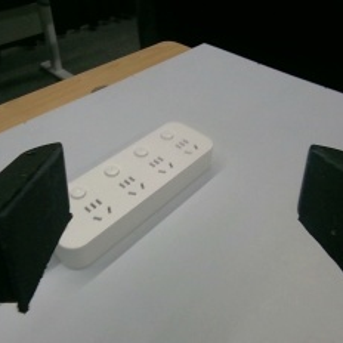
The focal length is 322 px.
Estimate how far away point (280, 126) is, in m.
0.446
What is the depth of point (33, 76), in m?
2.010
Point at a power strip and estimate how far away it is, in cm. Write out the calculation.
Location: (136, 190)
Edge pixels: (104, 161), (149, 217)
Span in pixels = √((149 − 104)² + (217 − 161)²) = 72 px
Actual span ≈ 7.5 cm
Distance = focal length × actual span ÷ span in pixels = 322 × 7.5 ÷ 72 = 33.5 cm
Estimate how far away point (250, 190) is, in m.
0.357
